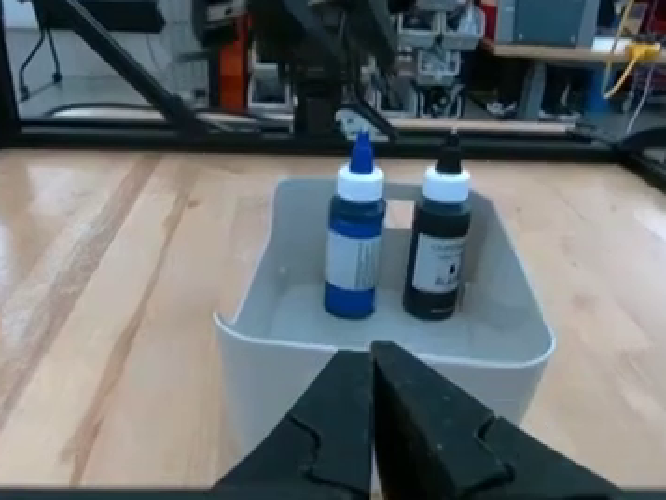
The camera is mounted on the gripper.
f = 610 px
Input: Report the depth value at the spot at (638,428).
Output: about 0.319 m
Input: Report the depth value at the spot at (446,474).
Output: about 0.062 m
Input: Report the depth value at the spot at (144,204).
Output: about 0.547 m
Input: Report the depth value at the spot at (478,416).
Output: about 0.074 m
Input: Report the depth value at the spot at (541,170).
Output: about 0.692 m
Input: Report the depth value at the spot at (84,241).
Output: about 0.475 m
